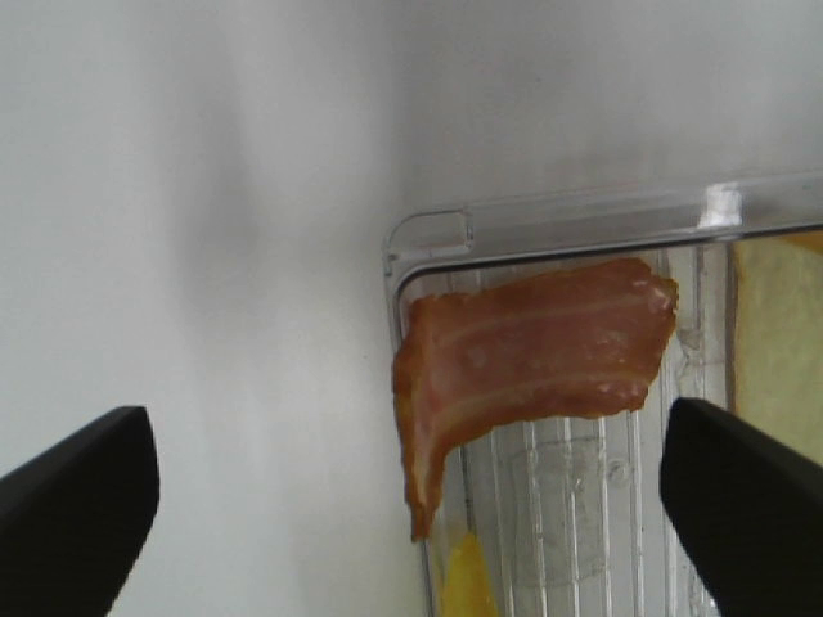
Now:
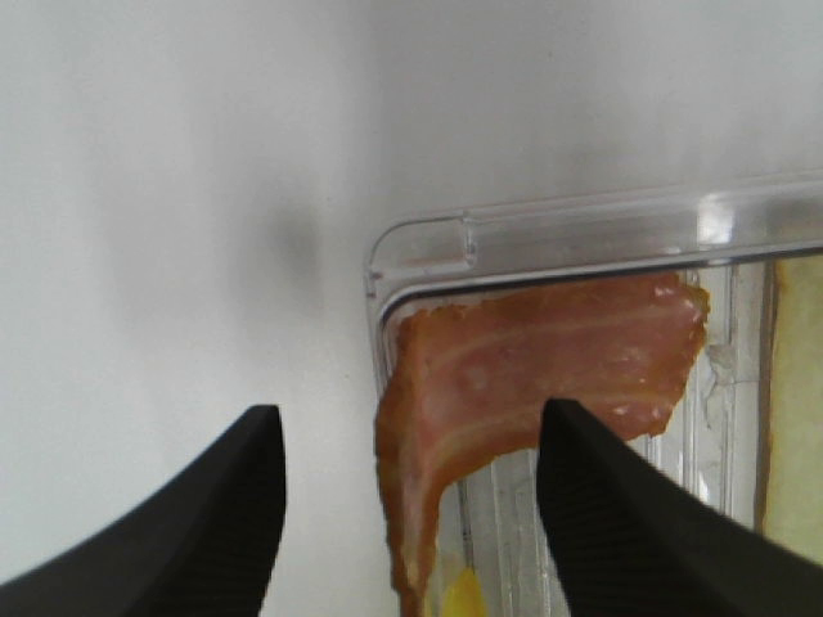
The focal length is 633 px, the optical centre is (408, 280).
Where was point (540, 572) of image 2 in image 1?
[535, 538]
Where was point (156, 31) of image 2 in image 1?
[209, 61]
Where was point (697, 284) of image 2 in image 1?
[667, 275]
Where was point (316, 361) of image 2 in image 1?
[338, 344]
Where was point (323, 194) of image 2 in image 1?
[346, 198]
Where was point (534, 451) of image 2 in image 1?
[529, 424]
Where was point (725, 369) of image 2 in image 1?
[694, 351]
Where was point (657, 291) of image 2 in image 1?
[633, 282]
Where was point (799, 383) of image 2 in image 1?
[757, 361]
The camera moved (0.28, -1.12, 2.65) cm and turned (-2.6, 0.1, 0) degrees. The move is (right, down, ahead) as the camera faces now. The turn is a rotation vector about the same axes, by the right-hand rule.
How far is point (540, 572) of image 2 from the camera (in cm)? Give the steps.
In image 1: (535, 538)
Lens distortion: small
Without the rotation = (535, 538) rotated by (2.6, -0.1, 0) degrees = (532, 505)
Parallax in y = 505 - 572 = -67 px
Pixels from centre = 505 - 280 = 225 px
Depth = (focal length * move down - pixels from centre * move ahead) / parallax = (633 * (-1.12) - 225 * 2.65) / (-67) = (-708.96 - 596.25) / (-67) = -1305.21 / (-67) = 19.5 cm
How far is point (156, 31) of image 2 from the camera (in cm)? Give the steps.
In image 1: (209, 61)
Lens distortion: small
Without the rotation = (209, 61) rotated by (2.6, -0.1, 0) degrees = (204, 28)
Parallax in x = 204 - 156 = 48 px
Pixels from centre = 204 - 408 = -204 px
Depth = (focal length * move right - pixels from centre * move ahead) / parallax = (633 * 0.28 - (-204) * 2.65) / 48 = (177.24 - (-540.6)) / 48 = 717.84 / 48 = 15.0 cm
